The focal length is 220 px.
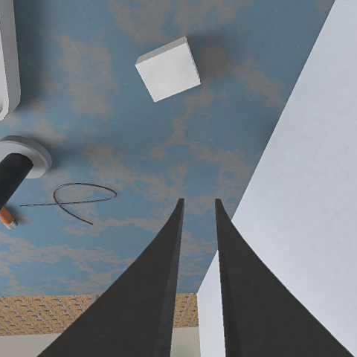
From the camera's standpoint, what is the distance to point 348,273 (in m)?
0.22

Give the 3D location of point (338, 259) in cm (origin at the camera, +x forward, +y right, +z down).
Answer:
(23.4, 18.7, 9.5)

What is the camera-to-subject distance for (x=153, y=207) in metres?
0.56

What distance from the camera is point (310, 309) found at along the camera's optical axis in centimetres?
27.3

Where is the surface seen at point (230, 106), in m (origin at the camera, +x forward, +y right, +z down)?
(0.376, 0.093, -0.127)

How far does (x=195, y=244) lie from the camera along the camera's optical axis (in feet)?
2.28

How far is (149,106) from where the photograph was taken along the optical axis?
37.8 centimetres

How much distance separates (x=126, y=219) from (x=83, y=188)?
0.14 meters

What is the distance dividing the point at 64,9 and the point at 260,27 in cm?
26.0

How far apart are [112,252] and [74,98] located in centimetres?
50.0

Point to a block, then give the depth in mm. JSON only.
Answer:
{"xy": [168, 69], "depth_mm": 299}

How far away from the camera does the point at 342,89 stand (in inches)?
9.75

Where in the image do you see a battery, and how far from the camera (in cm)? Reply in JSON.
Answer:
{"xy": [7, 218], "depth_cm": 55.8}

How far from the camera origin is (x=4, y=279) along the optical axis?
81.5cm

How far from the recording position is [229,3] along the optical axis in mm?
279

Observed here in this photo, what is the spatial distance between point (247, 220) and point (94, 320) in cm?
49.1
